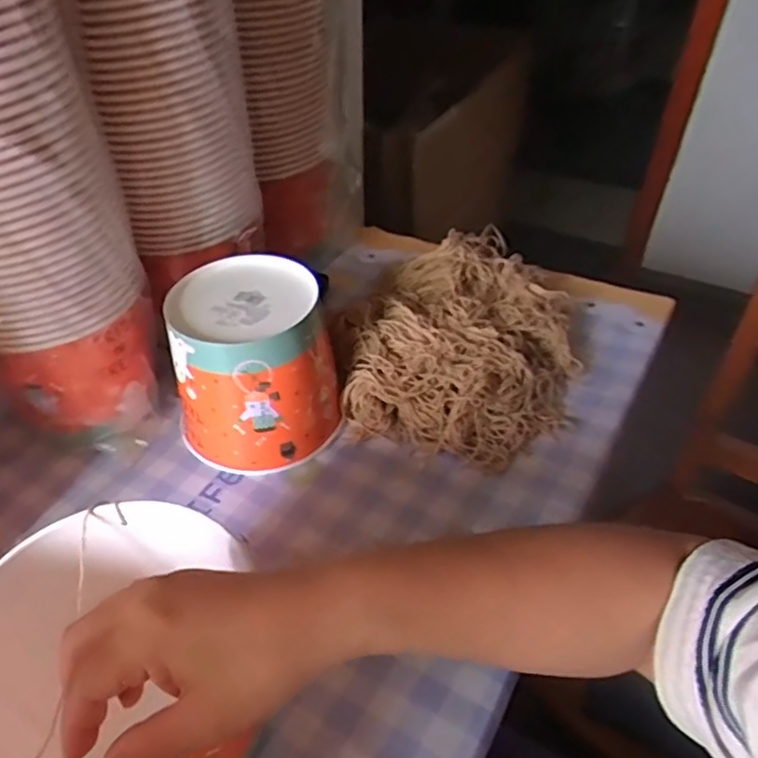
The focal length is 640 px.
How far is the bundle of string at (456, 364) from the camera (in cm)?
66.1
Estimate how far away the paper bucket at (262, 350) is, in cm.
59.8
